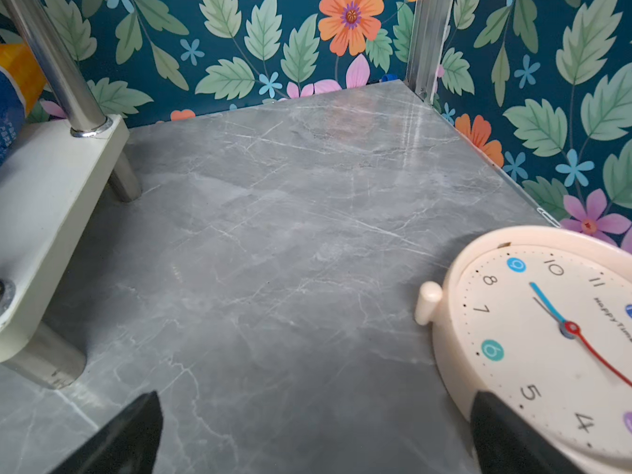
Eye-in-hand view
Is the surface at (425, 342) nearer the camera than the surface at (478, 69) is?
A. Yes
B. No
A
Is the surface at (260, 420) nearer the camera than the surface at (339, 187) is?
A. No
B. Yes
B
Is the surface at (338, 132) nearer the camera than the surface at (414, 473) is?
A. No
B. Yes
A
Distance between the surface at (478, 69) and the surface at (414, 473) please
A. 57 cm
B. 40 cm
B
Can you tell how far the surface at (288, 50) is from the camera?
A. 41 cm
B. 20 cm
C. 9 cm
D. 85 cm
A
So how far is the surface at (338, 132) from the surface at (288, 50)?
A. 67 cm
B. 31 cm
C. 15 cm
C
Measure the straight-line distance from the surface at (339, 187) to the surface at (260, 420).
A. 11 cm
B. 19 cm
B
